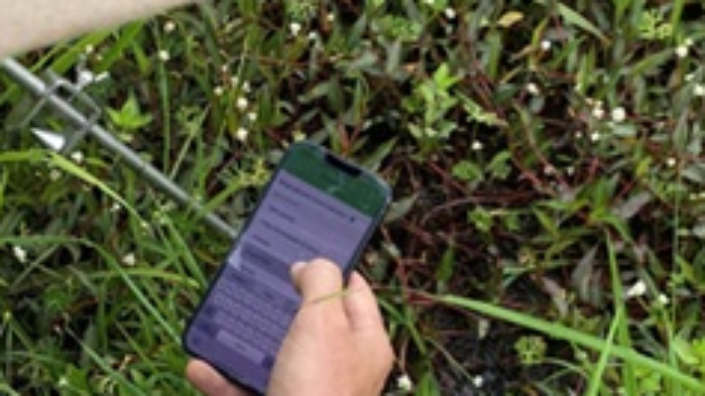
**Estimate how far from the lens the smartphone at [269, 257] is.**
1.4 m

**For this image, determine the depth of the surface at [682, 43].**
1.6 m

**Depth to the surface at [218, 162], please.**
1.6 m

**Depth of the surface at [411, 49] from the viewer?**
1.6 m

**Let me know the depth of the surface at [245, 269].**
1.4 m

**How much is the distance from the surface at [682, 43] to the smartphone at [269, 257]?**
0.3 m

